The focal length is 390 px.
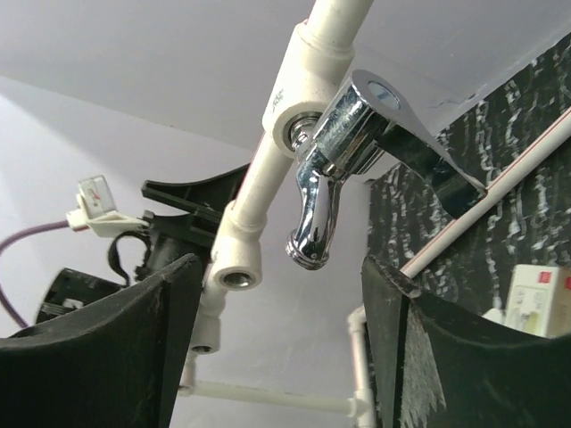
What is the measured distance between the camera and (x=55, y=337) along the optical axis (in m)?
0.071

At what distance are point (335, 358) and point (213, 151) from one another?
1.849 feet

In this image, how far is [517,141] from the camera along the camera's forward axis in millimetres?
547

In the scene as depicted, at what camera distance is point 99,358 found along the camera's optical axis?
0.244ft

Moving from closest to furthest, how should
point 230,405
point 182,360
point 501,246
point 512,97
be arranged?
point 182,360 → point 501,246 → point 512,97 → point 230,405

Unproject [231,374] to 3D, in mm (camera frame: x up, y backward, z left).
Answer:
(-329, -789, 110)

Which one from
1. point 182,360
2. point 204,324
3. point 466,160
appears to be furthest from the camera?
point 466,160

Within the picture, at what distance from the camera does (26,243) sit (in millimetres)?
747

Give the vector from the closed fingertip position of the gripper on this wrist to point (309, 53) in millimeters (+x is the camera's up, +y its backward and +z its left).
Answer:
(99, -42, -14)

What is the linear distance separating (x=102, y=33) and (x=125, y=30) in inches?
1.91

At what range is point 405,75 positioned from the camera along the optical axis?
66.5 centimetres

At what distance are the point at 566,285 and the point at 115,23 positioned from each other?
2.510ft

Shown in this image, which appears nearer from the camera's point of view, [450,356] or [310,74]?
[450,356]

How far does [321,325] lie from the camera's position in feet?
2.901

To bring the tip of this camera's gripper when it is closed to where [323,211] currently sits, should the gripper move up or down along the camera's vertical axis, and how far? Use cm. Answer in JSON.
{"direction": "up", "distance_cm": 2.0}

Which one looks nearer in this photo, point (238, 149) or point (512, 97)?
point (512, 97)

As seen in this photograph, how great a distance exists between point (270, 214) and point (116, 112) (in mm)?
424

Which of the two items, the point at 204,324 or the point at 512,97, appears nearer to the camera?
the point at 204,324

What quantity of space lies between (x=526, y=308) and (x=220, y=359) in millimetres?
582

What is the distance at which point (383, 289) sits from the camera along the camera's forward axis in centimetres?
11.4

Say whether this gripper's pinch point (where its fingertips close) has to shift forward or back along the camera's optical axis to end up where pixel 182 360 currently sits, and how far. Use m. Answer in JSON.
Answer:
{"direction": "back", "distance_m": 0.021}

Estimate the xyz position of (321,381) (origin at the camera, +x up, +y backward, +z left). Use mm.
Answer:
(-368, -843, -80)

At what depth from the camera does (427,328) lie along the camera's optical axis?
77 mm

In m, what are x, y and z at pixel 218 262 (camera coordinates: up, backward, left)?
(-0.037, -0.297, 0.051)

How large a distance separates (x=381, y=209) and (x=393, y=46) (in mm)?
383

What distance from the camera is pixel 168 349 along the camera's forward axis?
11.3 cm

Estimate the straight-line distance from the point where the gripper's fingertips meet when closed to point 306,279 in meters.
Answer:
0.772
